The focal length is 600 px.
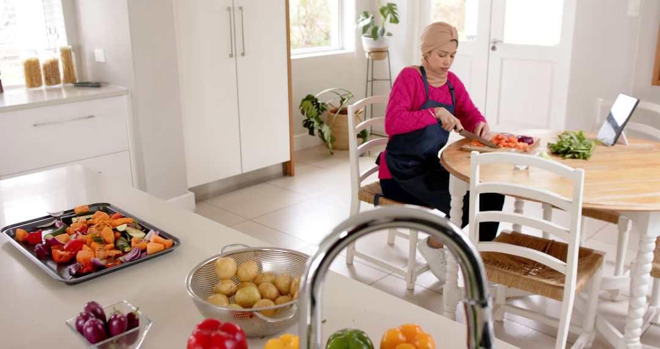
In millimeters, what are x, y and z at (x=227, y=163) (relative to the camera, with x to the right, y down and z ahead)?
(-724, -75, 4195)

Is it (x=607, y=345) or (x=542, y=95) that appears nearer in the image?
(x=607, y=345)

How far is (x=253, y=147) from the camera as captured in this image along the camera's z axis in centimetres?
436

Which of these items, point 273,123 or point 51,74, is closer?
point 51,74

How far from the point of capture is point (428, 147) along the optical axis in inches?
111

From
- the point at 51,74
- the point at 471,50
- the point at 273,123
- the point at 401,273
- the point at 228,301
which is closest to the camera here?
the point at 228,301

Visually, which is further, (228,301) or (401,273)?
(401,273)

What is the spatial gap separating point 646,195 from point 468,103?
3.44ft

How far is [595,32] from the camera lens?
4.26m

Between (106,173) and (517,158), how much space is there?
2459mm

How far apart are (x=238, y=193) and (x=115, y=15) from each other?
4.95 ft

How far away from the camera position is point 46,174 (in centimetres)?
211

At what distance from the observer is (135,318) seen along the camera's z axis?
106 centimetres

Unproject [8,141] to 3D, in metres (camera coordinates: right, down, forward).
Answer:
(-1.65, -0.17, 3.05)

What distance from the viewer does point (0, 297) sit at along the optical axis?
1.31 meters

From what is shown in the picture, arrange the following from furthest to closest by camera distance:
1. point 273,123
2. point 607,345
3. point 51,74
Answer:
point 273,123 > point 51,74 > point 607,345

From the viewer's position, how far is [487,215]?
83.4 inches

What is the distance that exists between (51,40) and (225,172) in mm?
1379

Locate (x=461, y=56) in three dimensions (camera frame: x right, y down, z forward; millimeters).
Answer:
(1193, -1071, 5430)

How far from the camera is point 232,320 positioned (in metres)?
1.09

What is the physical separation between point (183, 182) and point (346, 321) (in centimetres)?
286

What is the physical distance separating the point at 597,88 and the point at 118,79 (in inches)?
130

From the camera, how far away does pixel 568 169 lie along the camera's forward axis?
6.19 ft
